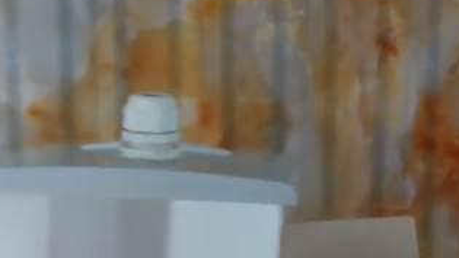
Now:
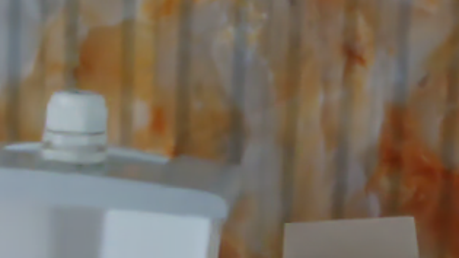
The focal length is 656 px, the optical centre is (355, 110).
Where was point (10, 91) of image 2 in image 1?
[64, 93]
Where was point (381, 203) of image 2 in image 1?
[416, 185]
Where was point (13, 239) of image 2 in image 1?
[89, 233]
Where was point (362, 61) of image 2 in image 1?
[395, 52]
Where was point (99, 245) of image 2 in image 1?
[168, 235]
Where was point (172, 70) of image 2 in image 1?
[216, 67]
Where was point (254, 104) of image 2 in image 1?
[295, 96]
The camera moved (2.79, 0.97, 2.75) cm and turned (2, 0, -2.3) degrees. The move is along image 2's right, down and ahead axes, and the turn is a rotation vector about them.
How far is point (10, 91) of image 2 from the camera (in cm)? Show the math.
Match in image 1: (64, 93)
Lens distortion: small
Without the rotation = (64, 93) rotated by (-2, 0, 2.3) degrees = (65, 104)
Shift in x = 65 - 10 = 55 px
Pixels from centre = 65 - 355 = -290 px
Depth = (focal length * move right - pixels from centre * move ahead) / shift = (656 * 2.79 - (-290) * 2.75) / 55 = (1830.24 - (-797.5)) / 55 = 2627.74 / 55 = 47.8 cm
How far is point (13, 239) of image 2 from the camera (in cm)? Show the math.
Match in image 1: (89, 233)
Lens distortion: small
Without the rotation = (89, 233) rotated by (-2, 0, 2.3) degrees = (82, 246)
Shift in x = 82 - 13 = 69 px
Pixels from centre = 82 - 355 = -273 px
Depth = (focal length * move right - pixels from centre * move ahead) / shift = (656 * 2.79 - (-273) * 2.75) / 69 = (1830.24 - (-750.75)) / 69 = 2580.99 / 69 = 37.4 cm
